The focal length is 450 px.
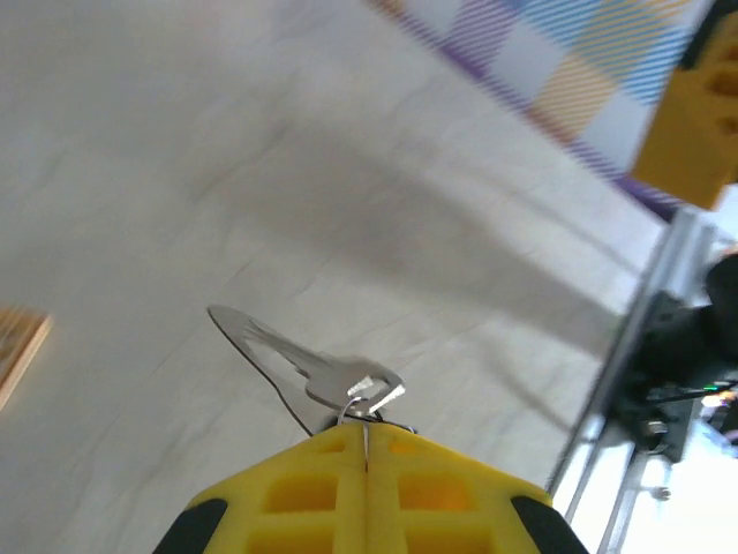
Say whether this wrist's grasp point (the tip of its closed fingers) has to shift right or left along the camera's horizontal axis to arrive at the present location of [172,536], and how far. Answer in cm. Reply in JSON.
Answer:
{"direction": "left", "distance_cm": 2.5}

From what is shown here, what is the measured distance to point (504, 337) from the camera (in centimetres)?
40.0

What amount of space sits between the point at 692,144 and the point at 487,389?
27.7 centimetres

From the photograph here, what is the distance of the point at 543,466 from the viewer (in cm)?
34.1

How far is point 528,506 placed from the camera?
0.203 feet

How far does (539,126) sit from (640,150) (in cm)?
64.3

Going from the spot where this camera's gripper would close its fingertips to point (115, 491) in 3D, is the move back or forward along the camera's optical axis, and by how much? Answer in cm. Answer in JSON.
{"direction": "forward", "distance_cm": 15.6}

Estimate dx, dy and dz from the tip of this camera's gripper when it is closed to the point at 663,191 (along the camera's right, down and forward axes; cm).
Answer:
(8.5, -6.0, 3.5)

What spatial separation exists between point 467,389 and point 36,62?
47.9 centimetres

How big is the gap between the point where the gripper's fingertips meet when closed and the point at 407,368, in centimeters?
26.4

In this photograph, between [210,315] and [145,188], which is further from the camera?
[145,188]

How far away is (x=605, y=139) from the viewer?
26.04 inches

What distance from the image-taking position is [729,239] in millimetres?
630

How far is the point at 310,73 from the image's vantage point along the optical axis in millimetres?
539

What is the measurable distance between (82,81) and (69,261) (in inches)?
8.13

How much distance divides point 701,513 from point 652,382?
106 millimetres

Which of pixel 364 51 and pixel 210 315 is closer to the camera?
pixel 210 315

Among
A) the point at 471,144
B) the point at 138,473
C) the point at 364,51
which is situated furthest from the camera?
the point at 364,51

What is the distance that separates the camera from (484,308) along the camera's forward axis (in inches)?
16.24

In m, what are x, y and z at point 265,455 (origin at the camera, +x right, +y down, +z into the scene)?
(-0.061, 0.111, 0.285)

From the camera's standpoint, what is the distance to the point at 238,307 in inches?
13.22

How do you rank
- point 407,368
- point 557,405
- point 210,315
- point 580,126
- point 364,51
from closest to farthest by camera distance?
point 210,315, point 407,368, point 557,405, point 364,51, point 580,126

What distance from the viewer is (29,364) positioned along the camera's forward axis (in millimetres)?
270

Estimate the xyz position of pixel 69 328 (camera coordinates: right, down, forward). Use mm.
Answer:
(-189, 32, 290)

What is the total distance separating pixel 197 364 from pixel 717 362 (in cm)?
40.7

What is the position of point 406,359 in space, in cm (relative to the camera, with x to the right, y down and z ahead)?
(3.5, 6.3, 35.6)

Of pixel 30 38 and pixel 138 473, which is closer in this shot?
pixel 138 473
